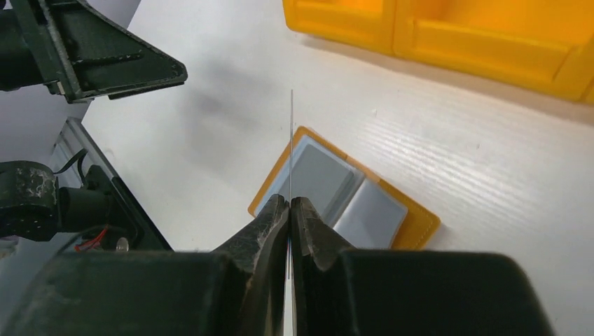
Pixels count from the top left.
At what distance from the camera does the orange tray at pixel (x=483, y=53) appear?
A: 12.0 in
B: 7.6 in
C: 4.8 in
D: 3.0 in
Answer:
B
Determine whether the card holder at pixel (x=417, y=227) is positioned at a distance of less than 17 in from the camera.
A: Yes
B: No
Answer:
A
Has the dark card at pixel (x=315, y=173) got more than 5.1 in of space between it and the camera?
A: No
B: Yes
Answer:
B
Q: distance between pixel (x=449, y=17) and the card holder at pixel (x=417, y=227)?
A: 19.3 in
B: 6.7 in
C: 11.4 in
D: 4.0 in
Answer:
B
